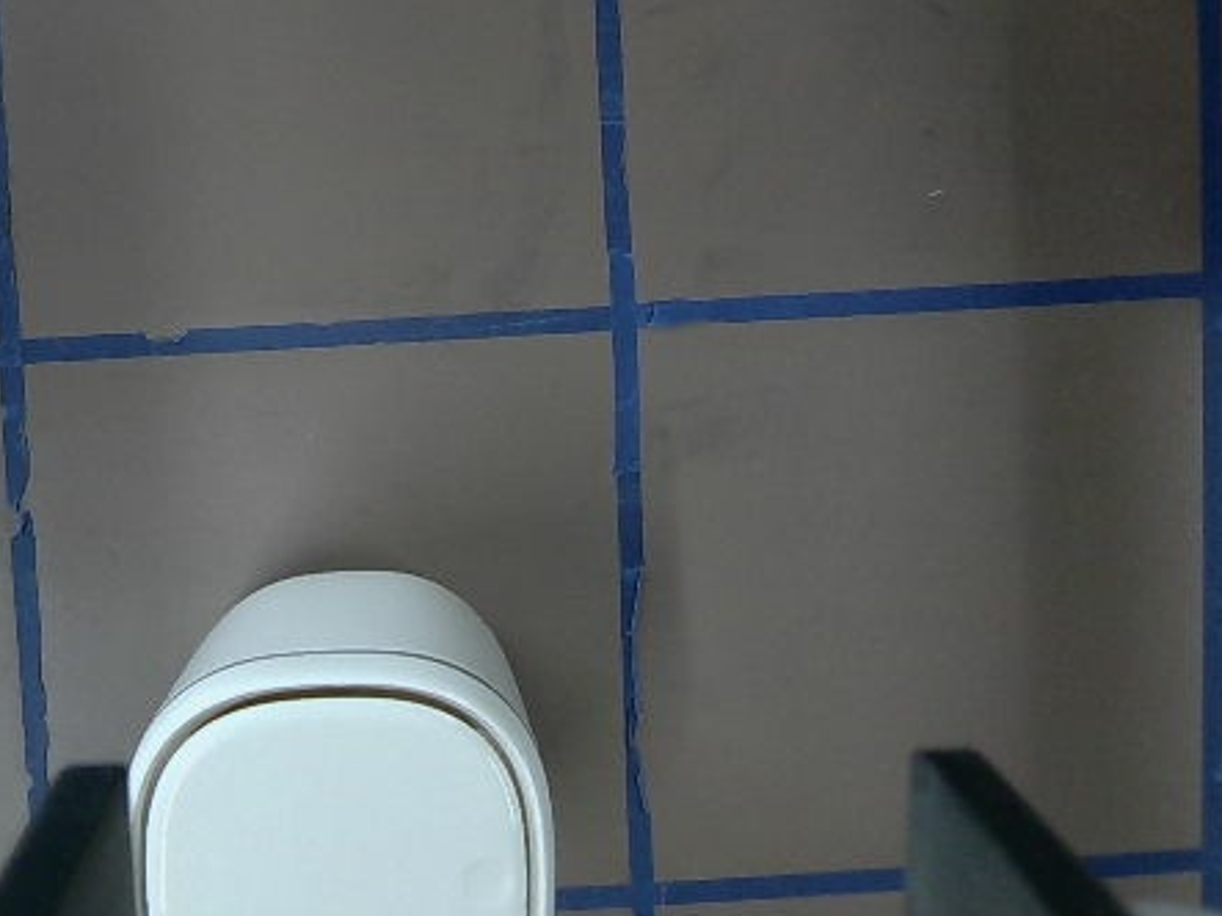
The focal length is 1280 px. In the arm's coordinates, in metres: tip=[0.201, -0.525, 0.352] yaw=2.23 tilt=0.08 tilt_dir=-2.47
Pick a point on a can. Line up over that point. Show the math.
Can: at (340, 820)
Spot straight below the gripper: (452, 458)
Gap right in the image: about -0.039 m
Gap up in the image: about -0.093 m
Image right, in the arm's axes = (cos(yaw), sin(yaw)) = (cos(2.23), sin(2.23)) = (-0.612, 0.790)
Image up, in the arm's axes = (-sin(yaw), cos(yaw)) = (-0.790, -0.612)
Move = gap right * image right + gap up * image up = -0.039 * (-0.612, 0.790) + (-0.093) * (-0.790, -0.612) = (0.097, 0.026) m
Goal = tip + move = (0.201, -0.525) + (0.097, 0.026) = (0.298, -0.499) m
Distance to move = sqrt(0.097^2 + 0.026^2) = 0.100 m
Already lined up (within 0.02 m)? 0.100 >= 0.02, so no
